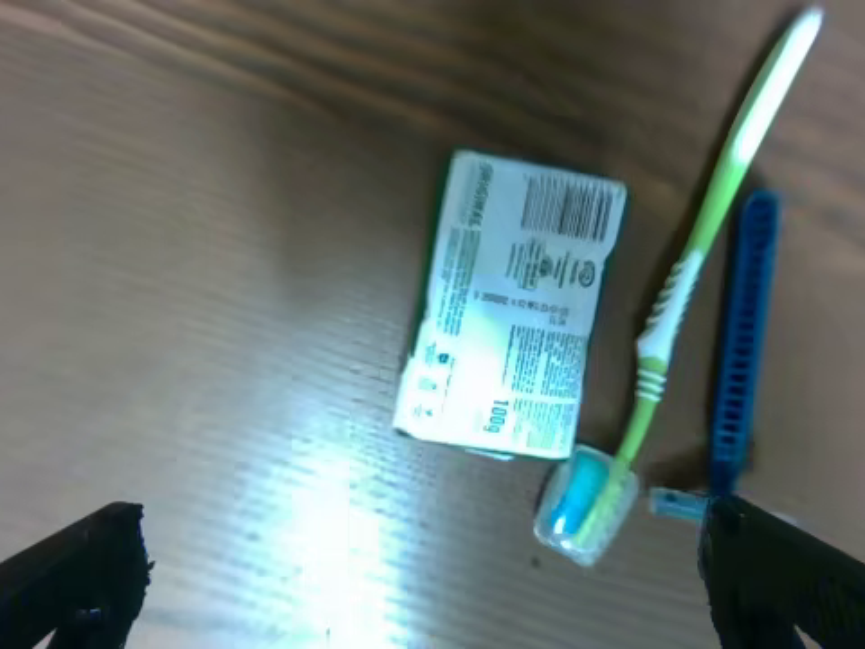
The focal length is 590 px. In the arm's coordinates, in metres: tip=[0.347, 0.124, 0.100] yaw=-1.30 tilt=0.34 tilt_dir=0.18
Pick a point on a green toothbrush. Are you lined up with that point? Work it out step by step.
Green toothbrush: at (786, 60)
Where the gripper would land: (399, 403)
Gap right in the image ≈ 0.122 m
Gap up in the image ≈ 0.108 m
Image right, in the arm's axes = (cos(yaw), sin(yaw)) = (cos(-1.30), sin(-1.30)) = (0.267, -0.964)
Image up, in the arm's axes = (-sin(yaw), cos(yaw)) = (0.964, 0.267)
Move = gap right * image right + gap up * image up = 0.122 * (0.267, -0.964) + 0.108 * (0.964, 0.267) = (0.137, -0.089) m
Goal = tip + move = (0.347, 0.124) + (0.137, -0.089) = (0.484, 0.035) m
Distance to move = sqrt(0.137^2 + (-0.089)^2) = 0.163 m
Lined up (within 0.02 m)? 0.163 >= 0.02, so no
